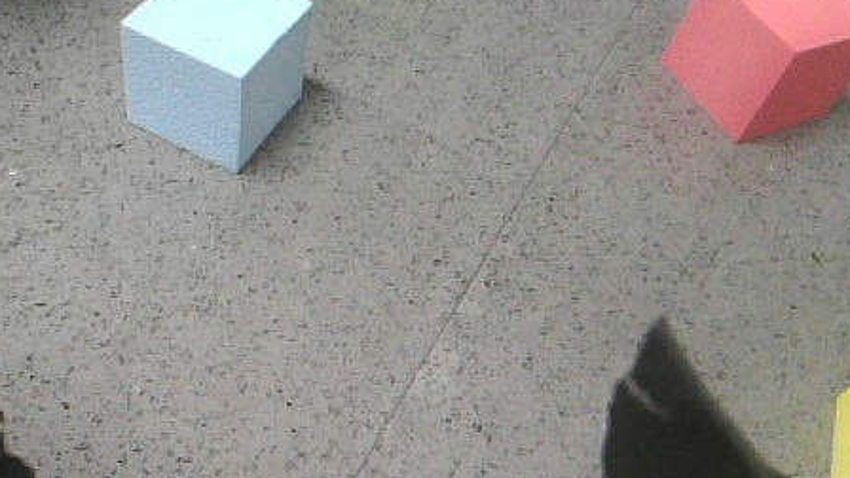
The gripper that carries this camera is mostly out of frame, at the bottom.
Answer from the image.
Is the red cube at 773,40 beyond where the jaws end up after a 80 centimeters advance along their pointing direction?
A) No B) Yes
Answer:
A)
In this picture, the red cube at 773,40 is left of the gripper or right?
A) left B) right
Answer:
B)
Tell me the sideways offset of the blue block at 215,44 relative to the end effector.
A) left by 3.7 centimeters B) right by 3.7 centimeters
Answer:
A)
